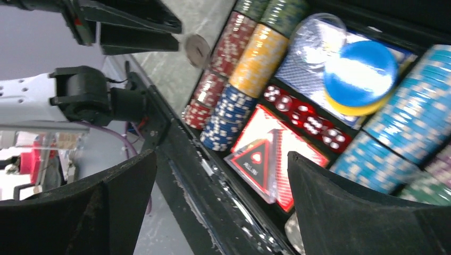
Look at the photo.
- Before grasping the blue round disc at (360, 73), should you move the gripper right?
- yep
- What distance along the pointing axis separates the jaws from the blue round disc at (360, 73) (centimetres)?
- 5.8 centimetres
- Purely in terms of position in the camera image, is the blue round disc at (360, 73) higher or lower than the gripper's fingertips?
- higher
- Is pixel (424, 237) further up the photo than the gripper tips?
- nope
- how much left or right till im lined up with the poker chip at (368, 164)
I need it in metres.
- right by 0.101 metres
